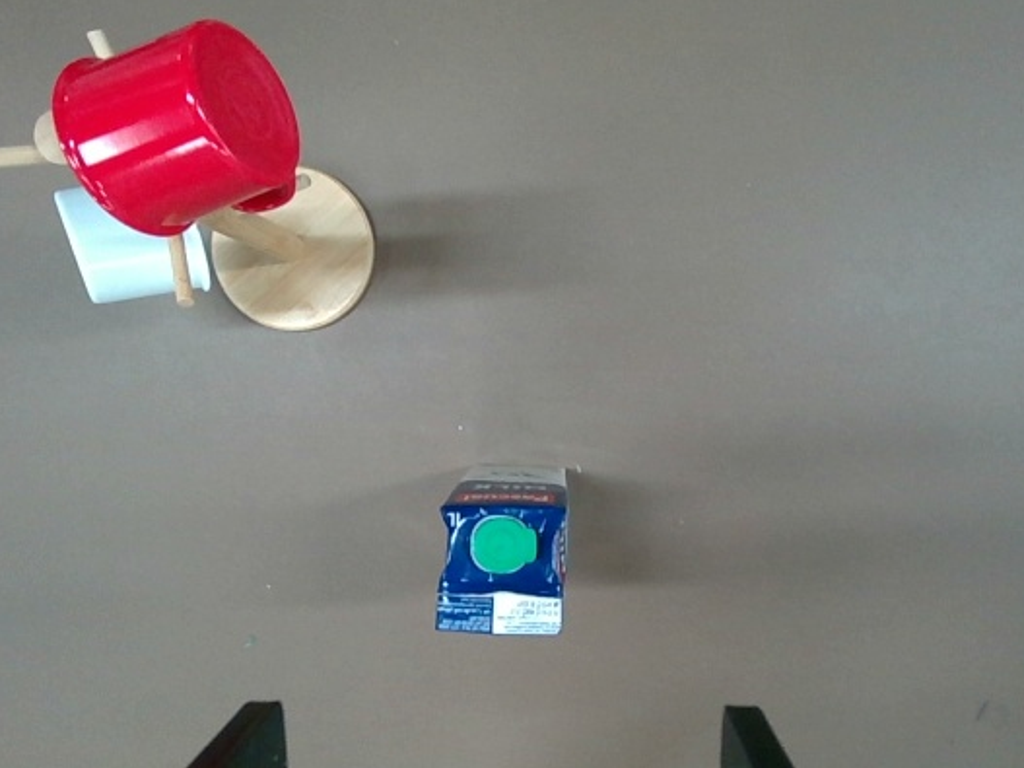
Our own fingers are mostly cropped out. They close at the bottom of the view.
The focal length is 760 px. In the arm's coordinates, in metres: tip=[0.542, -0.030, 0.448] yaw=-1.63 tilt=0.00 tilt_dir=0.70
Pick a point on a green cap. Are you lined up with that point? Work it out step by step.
Green cap: pixel (502, 541)
Where the gripper would land: (533, 539)
Error right in the image ≈ -0.017 m
Error up in the image ≈ 0.000 m
Image right, in the arm's axes = (cos(yaw), sin(yaw)) = (cos(-1.63), sin(-1.63)) = (-0.059, -0.998)
Image up, in the arm's axes = (-sin(yaw), cos(yaw)) = (0.998, -0.059)
Move = error right · image right + error up · image up = -0.017 · (-0.059, -0.998) + 0.000 · (0.998, -0.059) = (0.001, 0.017) m
New position = tip + move = (0.542, -0.030) + (0.001, 0.017) = (0.543, -0.013) m
Distance to move = √(0.001² + 0.017²) = 0.017 m
Lined up (within 0.02 m)? 0.017 < 0.02, so yes
